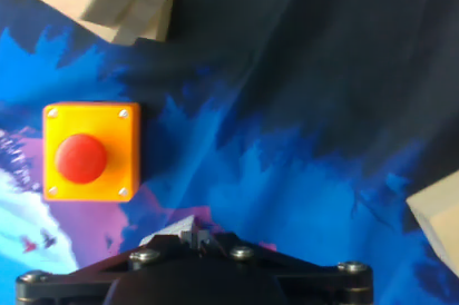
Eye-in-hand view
Question: Photographed from the same distance, which would take up fewer pixels in the image, the red button at (80, 157) or the orange button block at (90, 128)?
Answer: The red button

Question: Swinging the camera left or right: which one points it more away from the orange button block at (90, 128)?
Answer: Right

